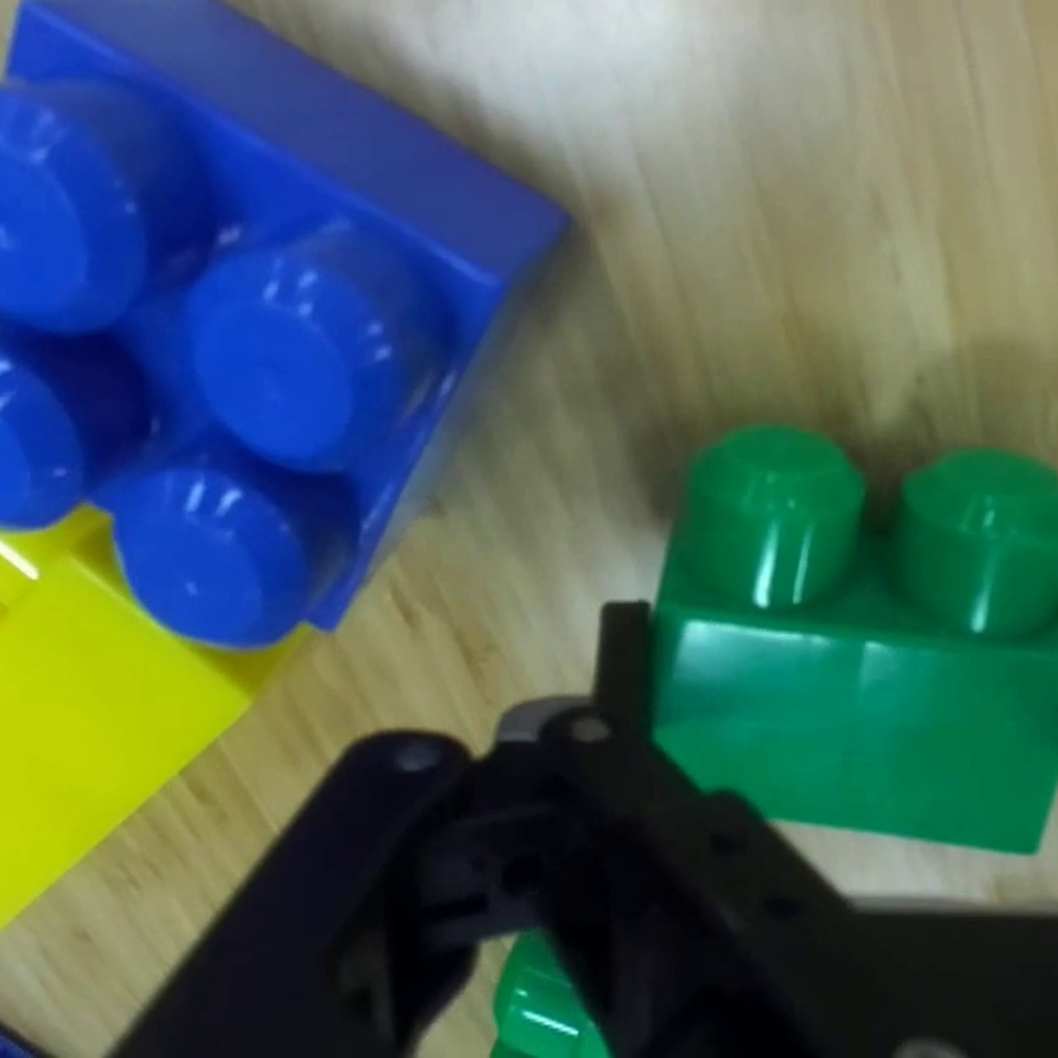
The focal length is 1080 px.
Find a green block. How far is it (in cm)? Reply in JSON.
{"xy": [870, 663], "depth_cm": 14.9}
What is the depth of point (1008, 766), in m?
0.15
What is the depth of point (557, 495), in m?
0.18
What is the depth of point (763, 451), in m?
0.15
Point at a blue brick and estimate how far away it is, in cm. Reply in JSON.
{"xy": [243, 254], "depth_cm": 11.5}
